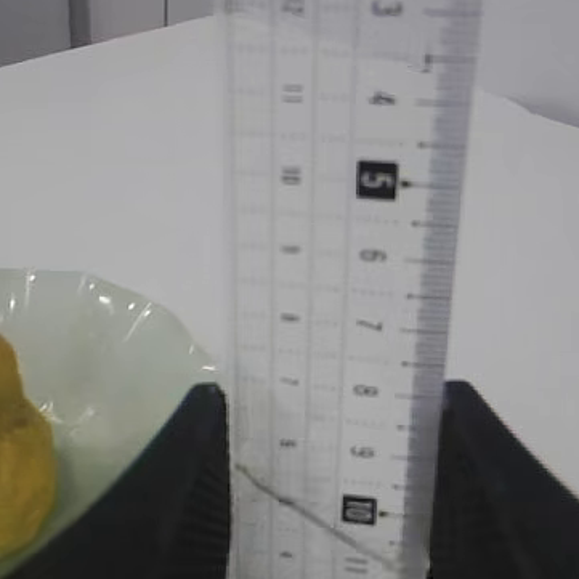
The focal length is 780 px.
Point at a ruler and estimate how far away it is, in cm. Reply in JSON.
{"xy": [355, 255], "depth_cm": 9.9}
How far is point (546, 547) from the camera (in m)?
0.075
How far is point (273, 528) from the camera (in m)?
0.120
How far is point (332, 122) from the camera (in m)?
0.094
